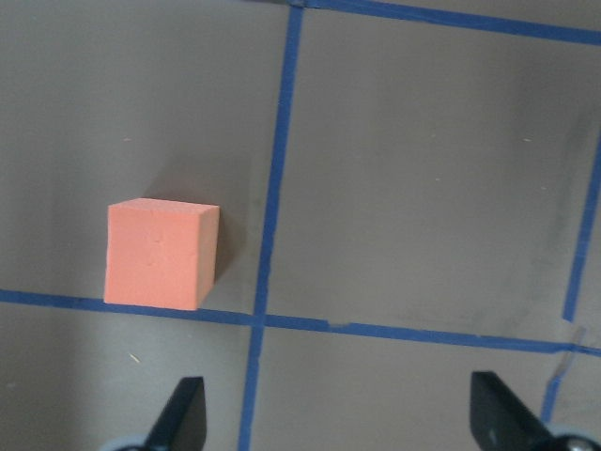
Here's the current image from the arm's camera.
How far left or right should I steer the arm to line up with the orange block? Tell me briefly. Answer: 10.0 cm to the left, roughly.
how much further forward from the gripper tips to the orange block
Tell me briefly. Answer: The orange block is 11.3 cm ahead.
